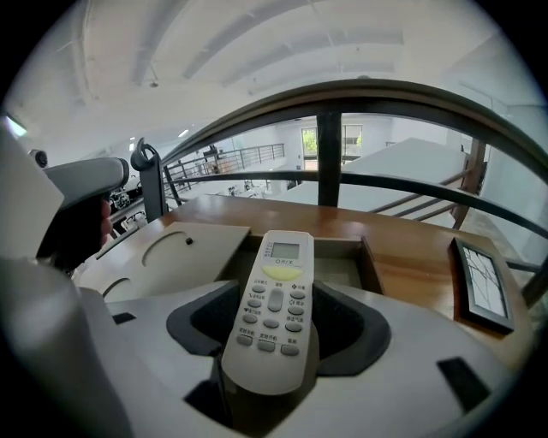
Prompt: Along the viewing direction, how far away is point (242, 113)? Give it in cm. Tell me briefly.
Response: From the viewpoint of this photo, point (242, 113) is 32.9 centimeters away.

Prompt: How far back from the lens is point (351, 112)? Give it in cm. Tell me briefly.
Response: From where the picture was taken, point (351, 112) is about 21.5 centimeters away.

Prompt: Which one is closer to the lens, point (350, 220) or point (213, 129), in this image? Tell me briefly.
Response: Checking point (350, 220) against point (213, 129), the one with less depth is point (350, 220).

Prompt: For this image, determine the depth of point (351, 280). Give it in cm. Tell me briefly.
Response: From the viewpoint of this photo, point (351, 280) is 13.7 centimeters away.

Prompt: Estimate depth: point (224, 217). Give it in cm. Tell me briefly.
Response: In this image, the depth of point (224, 217) is roughly 33.5 centimeters.

